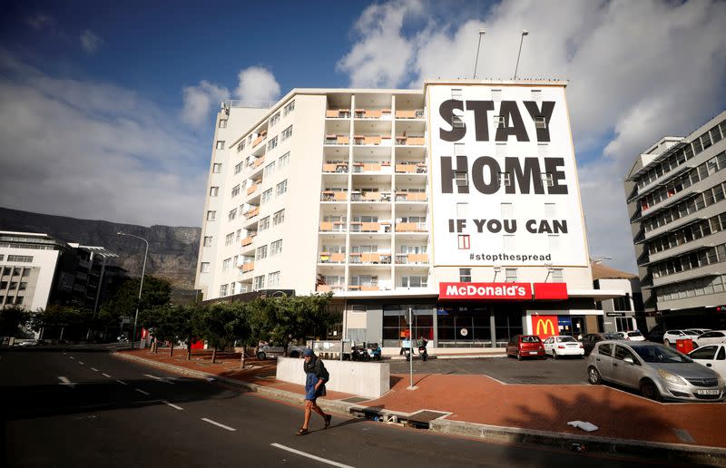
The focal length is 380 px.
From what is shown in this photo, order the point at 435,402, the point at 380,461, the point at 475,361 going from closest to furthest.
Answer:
the point at 380,461, the point at 435,402, the point at 475,361

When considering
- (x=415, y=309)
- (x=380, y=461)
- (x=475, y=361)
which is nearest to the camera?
(x=380, y=461)

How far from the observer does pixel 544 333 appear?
115ft

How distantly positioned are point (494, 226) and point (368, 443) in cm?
3238

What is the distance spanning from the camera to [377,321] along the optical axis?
119 ft

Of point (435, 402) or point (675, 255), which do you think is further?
point (675, 255)

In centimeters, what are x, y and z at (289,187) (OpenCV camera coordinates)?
(-793, -508, 4166)

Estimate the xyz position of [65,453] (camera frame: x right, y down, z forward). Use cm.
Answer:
(-520, 383, 671)

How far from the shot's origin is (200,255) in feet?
175

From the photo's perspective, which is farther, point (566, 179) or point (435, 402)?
point (566, 179)

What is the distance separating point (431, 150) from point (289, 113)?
18022 millimetres

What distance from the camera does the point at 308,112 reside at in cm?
4425

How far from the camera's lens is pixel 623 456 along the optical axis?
773 centimetres

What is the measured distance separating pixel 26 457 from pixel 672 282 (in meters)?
61.2

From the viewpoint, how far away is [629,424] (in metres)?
9.27

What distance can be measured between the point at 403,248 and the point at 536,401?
29623 mm

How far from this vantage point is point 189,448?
730 centimetres

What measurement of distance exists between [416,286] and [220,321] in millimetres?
20542

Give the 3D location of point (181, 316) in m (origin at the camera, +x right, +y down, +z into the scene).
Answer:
(-14.62, 6.60, 30.81)

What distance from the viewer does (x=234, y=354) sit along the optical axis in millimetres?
38062

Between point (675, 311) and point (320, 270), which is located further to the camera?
point (675, 311)

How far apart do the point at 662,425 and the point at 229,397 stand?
13276 millimetres

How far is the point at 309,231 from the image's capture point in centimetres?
3972
